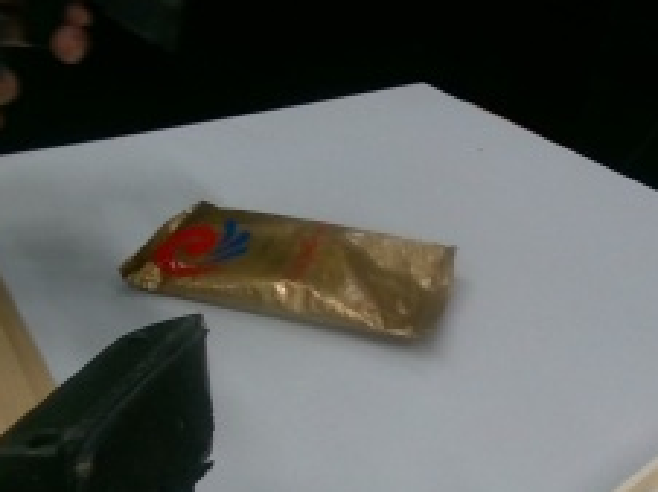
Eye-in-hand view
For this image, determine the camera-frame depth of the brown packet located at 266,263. About 39.2 cm from the camera.
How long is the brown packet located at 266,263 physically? Looks like 20.1 cm.
